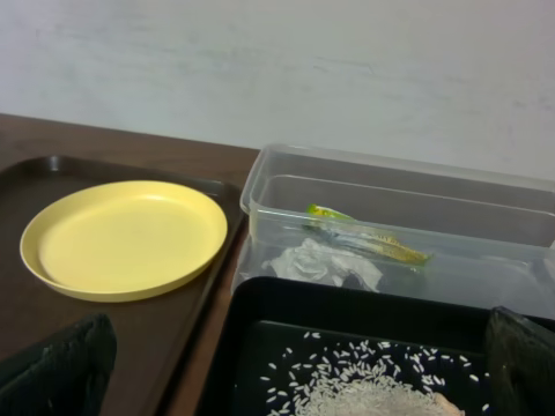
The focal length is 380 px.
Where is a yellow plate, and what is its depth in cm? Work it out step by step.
Position in the image: (124, 240)
Edge pixels: (21, 241), (223, 241)
Span in pixels = 223 - 21 = 202 px
Physical span ≈ 18.1 cm
Distance from the camera = focal length · physical span / span in pixels = 380 · 18.1 / 202 = 34.0 cm
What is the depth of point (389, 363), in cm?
28.7
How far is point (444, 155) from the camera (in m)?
0.582
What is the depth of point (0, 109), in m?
0.628
